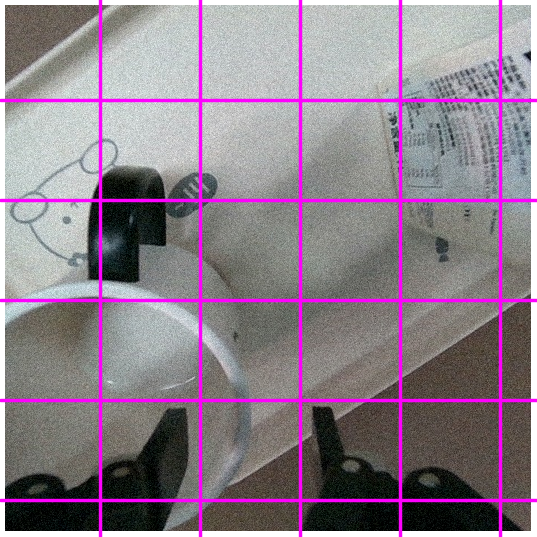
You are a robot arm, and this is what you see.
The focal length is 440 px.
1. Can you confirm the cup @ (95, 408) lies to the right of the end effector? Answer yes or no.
no
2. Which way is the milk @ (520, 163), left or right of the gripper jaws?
right
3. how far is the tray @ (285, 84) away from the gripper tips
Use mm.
152 mm
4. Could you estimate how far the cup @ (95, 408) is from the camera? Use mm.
194 mm
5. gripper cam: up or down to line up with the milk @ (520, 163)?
up
